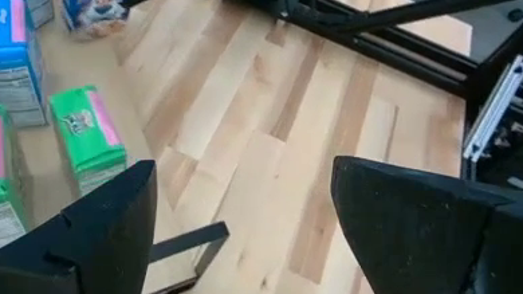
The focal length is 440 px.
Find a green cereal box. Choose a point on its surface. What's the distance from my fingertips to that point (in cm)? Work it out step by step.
Where the fingertips would meet: pixel (244, 179), depth ~ 11.0 cm
Green cereal box: pixel (94, 148), depth ~ 33.2 cm
Forward = object depth - fingertip depth = 33.2 - 11.0 = 22.2 cm
Right of the fingertips ~ -9.4 cm
Down from the fingertips ~ 1.5 cm
Straight-line distance = sqrt(forward**2 + right**2 + down**2) = sqrt(22.2**2 + (-9.4)**2 + 1.5**2) = 24.2 cm
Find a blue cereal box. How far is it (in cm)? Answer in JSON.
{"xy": [7, 44], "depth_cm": 37.3}
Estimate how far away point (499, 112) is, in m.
0.607
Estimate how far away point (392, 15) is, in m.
0.668
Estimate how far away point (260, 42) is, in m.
0.697
